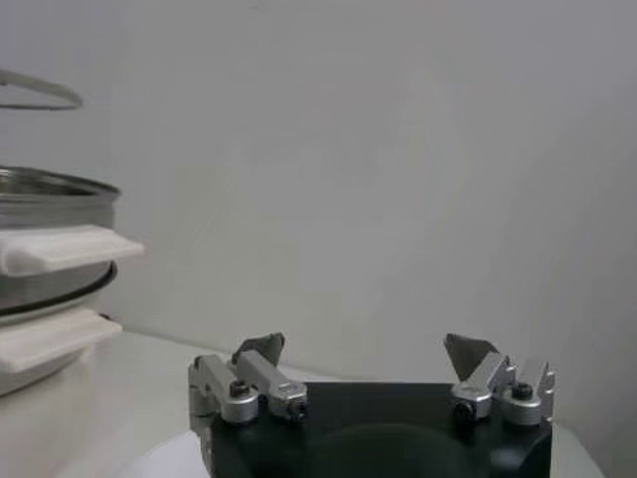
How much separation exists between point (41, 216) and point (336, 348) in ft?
1.296

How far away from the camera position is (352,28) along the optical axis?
53.2 centimetres

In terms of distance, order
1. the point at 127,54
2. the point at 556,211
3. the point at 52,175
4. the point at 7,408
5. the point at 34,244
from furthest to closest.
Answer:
the point at 127,54
the point at 556,211
the point at 52,175
the point at 7,408
the point at 34,244

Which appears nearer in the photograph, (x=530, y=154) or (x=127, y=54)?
(x=530, y=154)

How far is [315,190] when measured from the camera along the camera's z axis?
0.560 meters

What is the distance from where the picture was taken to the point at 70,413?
33.6 centimetres

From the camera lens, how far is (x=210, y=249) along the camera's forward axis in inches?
23.58

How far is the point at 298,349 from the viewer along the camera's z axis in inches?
23.09

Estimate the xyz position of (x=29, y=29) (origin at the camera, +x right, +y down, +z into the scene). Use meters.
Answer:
(-0.406, -0.295, 0.625)

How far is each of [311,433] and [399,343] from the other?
440mm

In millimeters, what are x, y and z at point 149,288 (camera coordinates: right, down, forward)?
(-241, 71, 624)

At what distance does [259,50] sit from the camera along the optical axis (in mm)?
561

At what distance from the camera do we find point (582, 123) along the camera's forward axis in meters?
0.483

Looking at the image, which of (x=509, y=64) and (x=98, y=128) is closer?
(x=509, y=64)

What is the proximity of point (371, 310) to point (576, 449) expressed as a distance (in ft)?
0.953

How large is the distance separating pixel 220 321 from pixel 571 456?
0.465 meters

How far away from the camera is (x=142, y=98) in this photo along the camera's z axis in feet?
1.968

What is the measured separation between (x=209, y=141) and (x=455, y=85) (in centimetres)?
32.7

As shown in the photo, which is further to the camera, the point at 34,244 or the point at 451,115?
the point at 451,115

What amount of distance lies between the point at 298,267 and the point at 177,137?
0.797 feet

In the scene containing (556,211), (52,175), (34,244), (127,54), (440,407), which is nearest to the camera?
(440,407)

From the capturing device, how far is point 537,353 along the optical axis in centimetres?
52.1

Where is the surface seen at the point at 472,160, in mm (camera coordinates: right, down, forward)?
(190, -96, 514)
